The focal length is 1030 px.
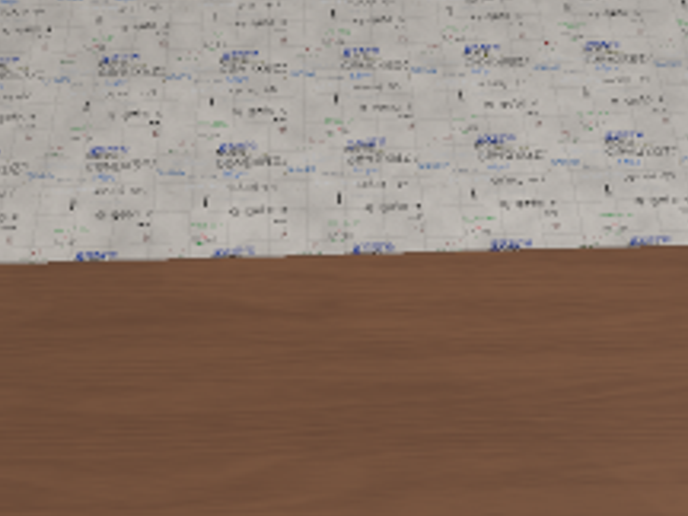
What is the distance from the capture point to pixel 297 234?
1490mm

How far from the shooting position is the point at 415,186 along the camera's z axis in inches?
60.63

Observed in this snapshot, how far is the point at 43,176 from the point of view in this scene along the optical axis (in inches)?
61.05

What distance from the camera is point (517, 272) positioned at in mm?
350

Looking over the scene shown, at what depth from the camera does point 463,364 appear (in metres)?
0.33
